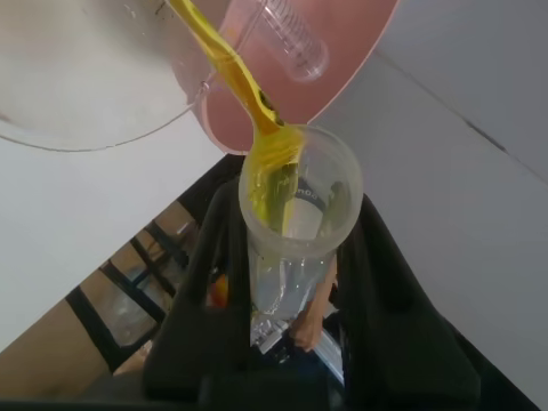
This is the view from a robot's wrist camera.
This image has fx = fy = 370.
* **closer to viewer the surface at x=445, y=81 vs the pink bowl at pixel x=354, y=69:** The pink bowl at pixel x=354, y=69.
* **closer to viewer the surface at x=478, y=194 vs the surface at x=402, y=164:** The surface at x=478, y=194.
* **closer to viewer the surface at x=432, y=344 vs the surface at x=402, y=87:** The surface at x=432, y=344.
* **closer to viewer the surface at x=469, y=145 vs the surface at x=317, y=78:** The surface at x=317, y=78.
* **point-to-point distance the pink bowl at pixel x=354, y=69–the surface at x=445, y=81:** 14.4 cm.
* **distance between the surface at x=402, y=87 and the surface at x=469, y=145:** 9.4 cm.
